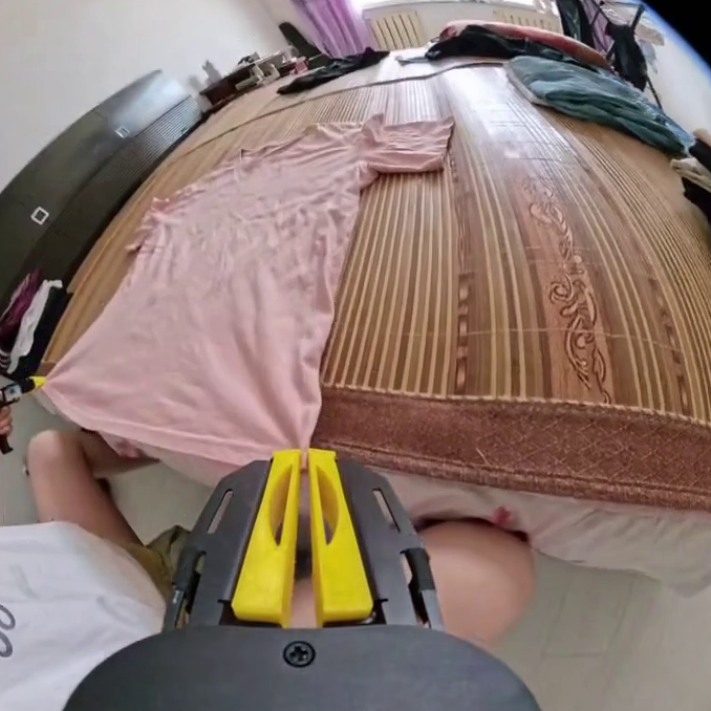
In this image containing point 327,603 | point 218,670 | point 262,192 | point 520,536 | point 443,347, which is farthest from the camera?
point 262,192

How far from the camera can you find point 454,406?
9.29 inches

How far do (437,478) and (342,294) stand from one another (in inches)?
9.01

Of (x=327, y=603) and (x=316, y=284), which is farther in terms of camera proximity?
(x=316, y=284)

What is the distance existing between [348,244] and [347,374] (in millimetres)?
191

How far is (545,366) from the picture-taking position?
21.7 cm

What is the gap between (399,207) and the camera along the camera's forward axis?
405mm

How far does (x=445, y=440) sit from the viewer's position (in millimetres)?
223

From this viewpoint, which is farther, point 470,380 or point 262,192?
point 262,192

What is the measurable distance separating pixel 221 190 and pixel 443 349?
0.644 m

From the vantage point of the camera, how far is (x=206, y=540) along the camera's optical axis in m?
0.058

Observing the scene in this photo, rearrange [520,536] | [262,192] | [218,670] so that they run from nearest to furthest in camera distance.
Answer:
[218,670], [520,536], [262,192]

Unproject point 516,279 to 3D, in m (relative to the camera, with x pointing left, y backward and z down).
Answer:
(-0.155, -0.268, -0.077)

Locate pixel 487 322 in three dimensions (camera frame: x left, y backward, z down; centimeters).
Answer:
(-12.0, -26.2, -3.3)

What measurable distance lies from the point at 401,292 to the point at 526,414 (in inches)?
7.05

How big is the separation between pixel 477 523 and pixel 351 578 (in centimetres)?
19.9

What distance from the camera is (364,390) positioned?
276 millimetres

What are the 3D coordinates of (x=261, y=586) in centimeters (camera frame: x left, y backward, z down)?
(1.9, -4.9, 5.0)

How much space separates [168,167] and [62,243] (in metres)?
0.664

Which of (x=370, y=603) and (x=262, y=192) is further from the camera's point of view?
(x=262, y=192)

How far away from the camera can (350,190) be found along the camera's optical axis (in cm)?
44.7

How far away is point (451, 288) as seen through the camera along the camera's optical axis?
30.2cm

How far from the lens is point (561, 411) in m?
0.194
